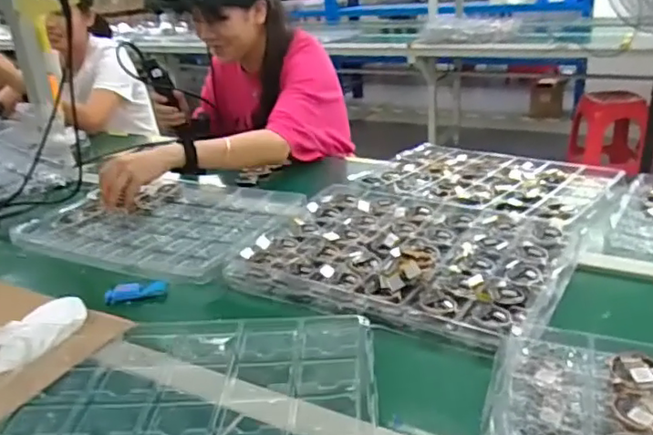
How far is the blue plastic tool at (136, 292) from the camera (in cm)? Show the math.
Edge pixels: (104, 295), (168, 287)
Actual size parallel to the image plane ~ 9.0 cm
Apparent size = sqrt((168 - 104)**2 + (295 - 287)**2) = 64 px
Focal length ~ 580 px
Distance = focal length * actual size / apparent size = 580 * 9.0 / 64 = 81.6 cm
